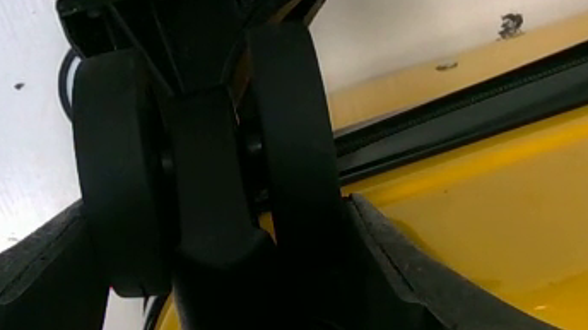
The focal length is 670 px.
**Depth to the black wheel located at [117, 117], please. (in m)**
0.120 m.

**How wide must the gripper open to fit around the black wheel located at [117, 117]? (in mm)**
Just about 14 mm.

